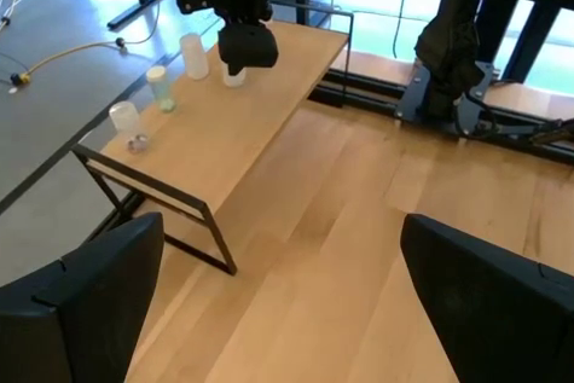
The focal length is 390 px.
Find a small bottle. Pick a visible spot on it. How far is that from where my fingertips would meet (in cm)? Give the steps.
Where the fingertips would meet: at (283, 237), depth ≈ 11.0 cm
Small bottle: at (158, 73), depth ≈ 51.1 cm
Forward = object depth − fingertip depth = 51.1 − 11.0 = 40.1 cm
Right of the fingertips ≈ -12.5 cm
Down from the fingertips ≈ -14.4 cm
Total distance = √(forward² + right² + down²) = √(40.1² + (-12.5)² + (-14.4)²) = 44.4 cm
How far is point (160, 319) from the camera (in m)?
0.505
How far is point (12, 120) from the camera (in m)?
2.279
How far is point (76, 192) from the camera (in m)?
1.832
